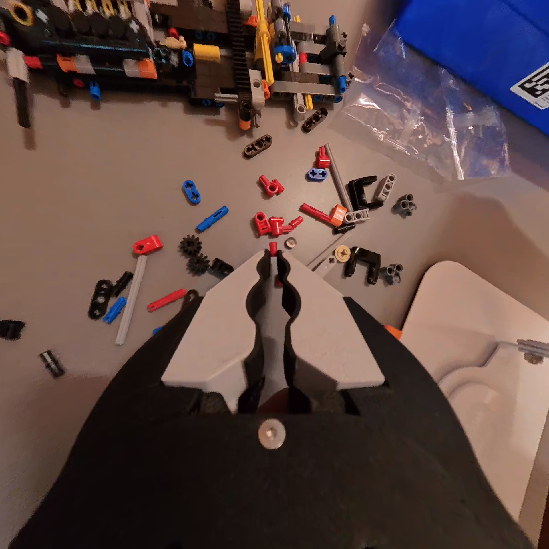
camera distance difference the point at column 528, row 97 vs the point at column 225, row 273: 0.050m
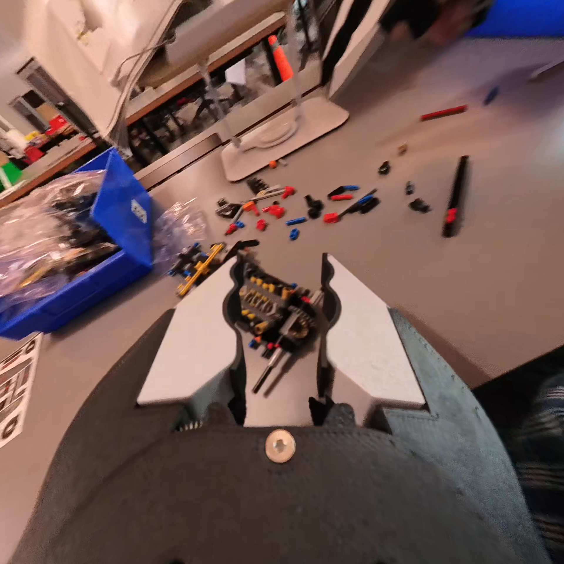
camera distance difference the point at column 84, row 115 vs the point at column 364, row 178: 0.929m
